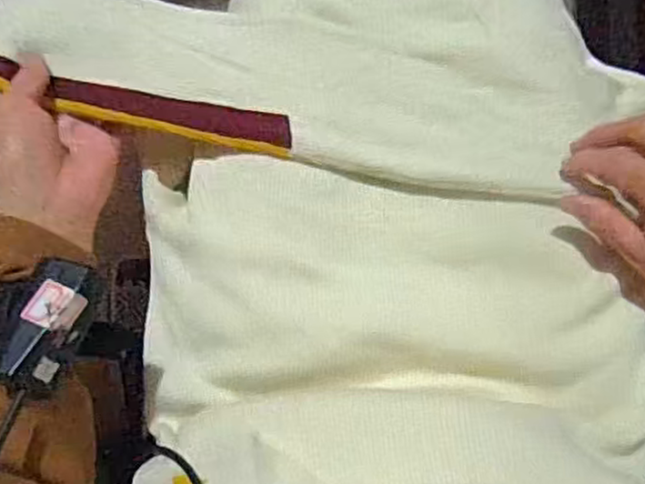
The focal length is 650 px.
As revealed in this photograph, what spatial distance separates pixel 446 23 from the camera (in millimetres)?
466

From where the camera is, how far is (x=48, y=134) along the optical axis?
0.41 meters

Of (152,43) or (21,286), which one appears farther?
(152,43)

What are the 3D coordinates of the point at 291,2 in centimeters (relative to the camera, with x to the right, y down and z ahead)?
(-1.8, -15.7, 47.0)

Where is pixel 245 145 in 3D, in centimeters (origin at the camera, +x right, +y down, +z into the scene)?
(-4.9, -6.0, 44.6)

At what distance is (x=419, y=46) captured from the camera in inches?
18.19

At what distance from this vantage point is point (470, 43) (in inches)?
18.16

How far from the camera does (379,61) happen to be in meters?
0.46

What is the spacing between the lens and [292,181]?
0.44 m

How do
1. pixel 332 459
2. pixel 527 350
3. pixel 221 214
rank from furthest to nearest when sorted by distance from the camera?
pixel 221 214
pixel 527 350
pixel 332 459

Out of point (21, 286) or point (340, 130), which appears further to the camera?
point (340, 130)

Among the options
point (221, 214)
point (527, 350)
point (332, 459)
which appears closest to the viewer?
point (332, 459)

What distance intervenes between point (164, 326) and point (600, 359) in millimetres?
288

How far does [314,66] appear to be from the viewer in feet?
1.49

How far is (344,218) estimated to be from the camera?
43.3 centimetres

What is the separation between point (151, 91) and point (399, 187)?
0.17 meters

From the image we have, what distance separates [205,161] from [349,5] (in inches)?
5.67

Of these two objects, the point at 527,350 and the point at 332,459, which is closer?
the point at 332,459

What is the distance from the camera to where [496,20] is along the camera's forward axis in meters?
0.47

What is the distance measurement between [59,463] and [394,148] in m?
0.28

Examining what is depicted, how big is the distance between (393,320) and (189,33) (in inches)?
9.21

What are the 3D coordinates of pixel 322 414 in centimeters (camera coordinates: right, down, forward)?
(0.0, 10.2, 37.1)

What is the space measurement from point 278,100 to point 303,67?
0.090 feet
